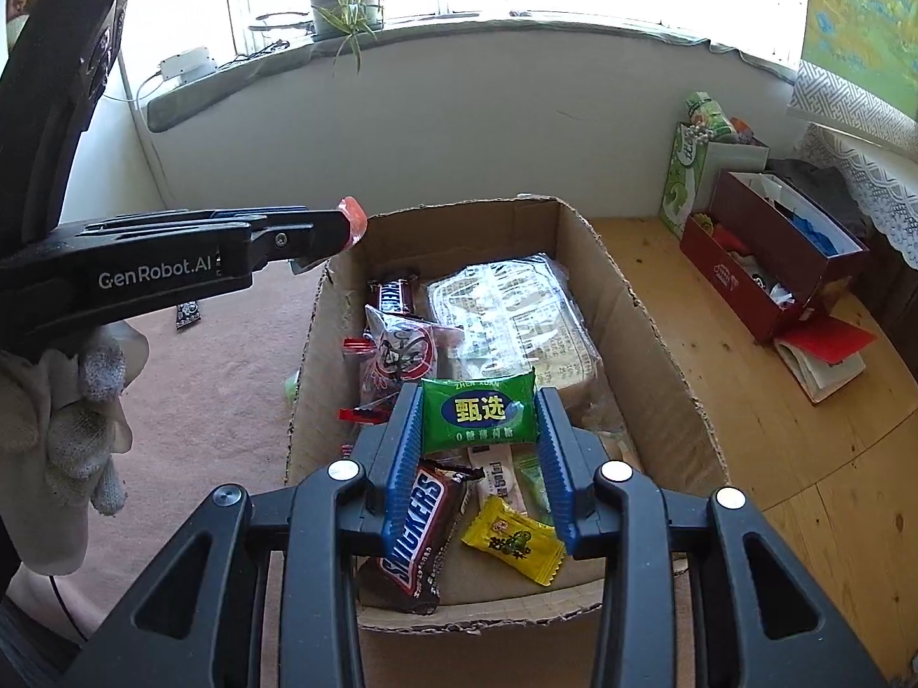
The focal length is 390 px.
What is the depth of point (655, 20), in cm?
112.1
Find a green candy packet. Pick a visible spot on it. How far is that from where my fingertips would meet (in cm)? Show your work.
Where the fingertips would meet: pixel (478, 406), depth ≈ 12.9 cm
Green candy packet: pixel (479, 413), depth ≈ 11.4 cm
Ahead = object depth - fingertip depth = 11.4 - 12.9 = -1.5 cm
Right of the fingertips ≈ 0.0 cm
Down from the fingertips ≈ -0.2 cm
Straight-line distance = sqrt(ahead^2 + right^2 + down^2) = sqrt((-1.5)^2 + 0.0^2 + (-0.2)^2) = 1.5 cm
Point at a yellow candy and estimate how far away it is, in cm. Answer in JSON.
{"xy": [514, 540], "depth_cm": 15.0}
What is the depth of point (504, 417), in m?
0.11
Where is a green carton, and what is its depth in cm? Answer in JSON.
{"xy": [686, 176], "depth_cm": 70.8}
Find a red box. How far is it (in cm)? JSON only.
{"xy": [772, 253], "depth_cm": 54.2}
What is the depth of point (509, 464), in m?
0.19
